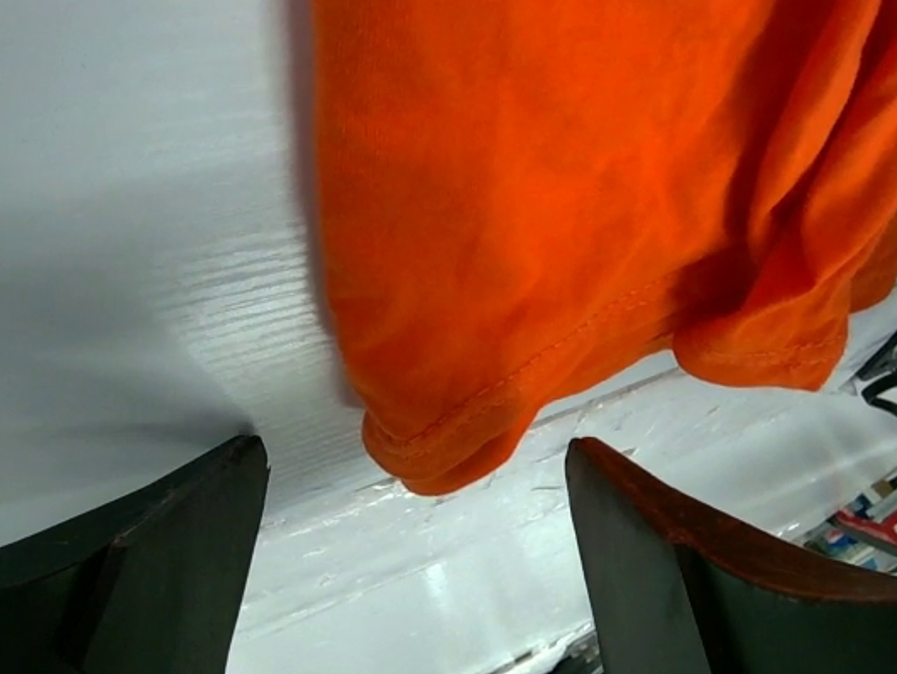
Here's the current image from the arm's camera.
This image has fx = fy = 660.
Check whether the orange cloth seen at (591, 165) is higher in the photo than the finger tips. yes
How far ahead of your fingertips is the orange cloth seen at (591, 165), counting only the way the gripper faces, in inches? 1.1 inches
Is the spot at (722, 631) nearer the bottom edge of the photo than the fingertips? yes
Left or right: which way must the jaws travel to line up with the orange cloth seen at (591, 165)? right
